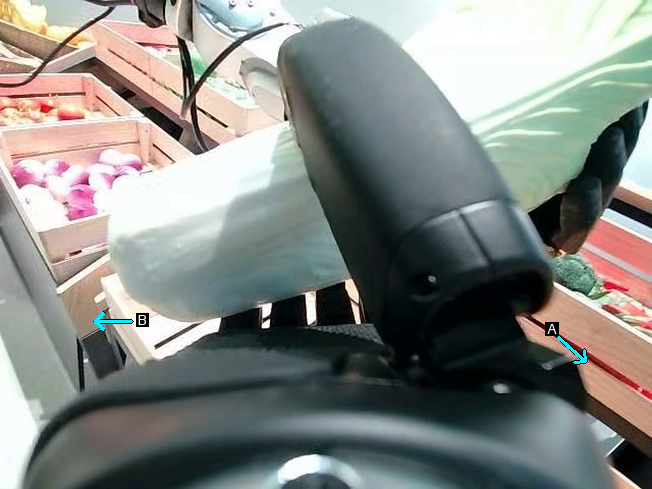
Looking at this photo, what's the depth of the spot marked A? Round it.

40 centimeters

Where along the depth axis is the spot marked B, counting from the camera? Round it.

59 centimeters

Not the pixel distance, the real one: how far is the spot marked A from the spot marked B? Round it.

81 centimeters

